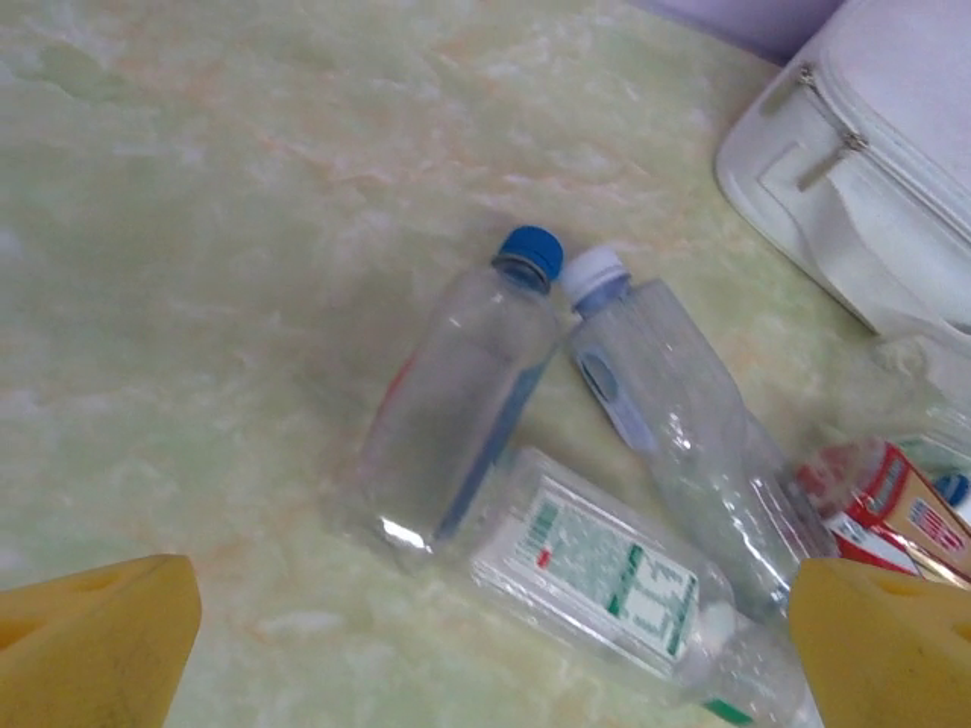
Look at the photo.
Which is nearer to bumping into the top border of the picture: the white-capped bottle near x=668, y=410 or the flattened green-labelled bottle near x=607, y=569?
a) the white-capped bottle
b) the flattened green-labelled bottle
a) the white-capped bottle
Would at least one of these be false in the camera view: 'the white-capped bottle near x=668, y=410 is left of the gripper', 'the gripper is right of the white-capped bottle near x=668, y=410'?
a) yes
b) no
a) yes
Would pushing the white-capped bottle near x=668, y=410 to the right, as seen from the camera, move it toward the red-labelled bottle near x=873, y=493?
a) yes
b) no
a) yes
Suppose the red-labelled bottle near x=873, y=493 is pushed on its right side, camera view. Does it slide toward the flattened green-labelled bottle near x=607, y=569?
a) yes
b) no
a) yes
In a coordinate system for this image where y increases upward, would the flattened green-labelled bottle near x=607, y=569 get a higher y value than the white-capped bottle near x=668, y=410?
a) no
b) yes
a) no
